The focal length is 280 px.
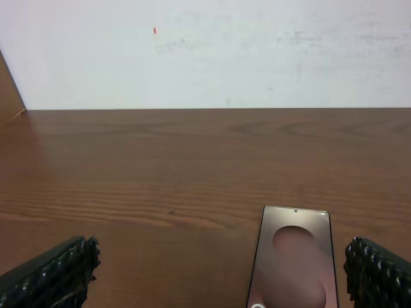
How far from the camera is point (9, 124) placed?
2.068 ft

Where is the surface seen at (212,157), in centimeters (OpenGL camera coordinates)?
(1.3, -0.5, -45.3)

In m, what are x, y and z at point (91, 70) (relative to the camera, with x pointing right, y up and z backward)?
(-0.248, 0.182, -0.620)

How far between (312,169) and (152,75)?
1.279ft

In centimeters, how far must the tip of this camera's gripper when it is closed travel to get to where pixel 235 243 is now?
21.7

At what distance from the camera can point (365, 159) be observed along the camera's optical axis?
411 mm

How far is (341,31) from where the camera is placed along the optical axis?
0.51 metres

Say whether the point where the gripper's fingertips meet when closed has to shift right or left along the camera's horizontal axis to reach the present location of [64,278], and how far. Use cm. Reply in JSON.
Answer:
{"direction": "left", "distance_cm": 4.7}

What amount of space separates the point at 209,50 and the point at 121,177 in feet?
1.01

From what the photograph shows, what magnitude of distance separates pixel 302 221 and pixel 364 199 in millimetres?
101

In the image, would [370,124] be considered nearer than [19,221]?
No

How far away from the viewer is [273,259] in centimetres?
26.7

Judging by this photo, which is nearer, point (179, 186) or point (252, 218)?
point (252, 218)

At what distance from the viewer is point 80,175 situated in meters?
0.44

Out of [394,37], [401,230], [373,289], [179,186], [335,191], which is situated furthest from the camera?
[394,37]

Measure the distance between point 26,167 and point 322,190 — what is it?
0.46 metres

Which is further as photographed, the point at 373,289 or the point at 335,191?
the point at 335,191

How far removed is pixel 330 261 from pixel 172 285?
15.2 cm

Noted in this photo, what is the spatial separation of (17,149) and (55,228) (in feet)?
0.87

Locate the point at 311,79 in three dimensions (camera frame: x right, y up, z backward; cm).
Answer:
(22.0, 15.5, -56.0)

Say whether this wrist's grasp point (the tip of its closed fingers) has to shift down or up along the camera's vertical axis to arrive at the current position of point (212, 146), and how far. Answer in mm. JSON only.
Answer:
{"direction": "up", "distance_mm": 46}

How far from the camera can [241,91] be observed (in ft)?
1.96

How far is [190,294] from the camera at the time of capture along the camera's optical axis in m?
0.26

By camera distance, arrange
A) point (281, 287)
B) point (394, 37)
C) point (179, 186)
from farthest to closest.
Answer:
point (394, 37)
point (179, 186)
point (281, 287)

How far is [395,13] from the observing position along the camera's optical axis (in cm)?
47.8

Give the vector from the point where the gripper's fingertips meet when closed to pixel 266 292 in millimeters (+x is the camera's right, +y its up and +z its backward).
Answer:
(49, -88, -144)

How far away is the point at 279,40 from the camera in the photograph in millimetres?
531
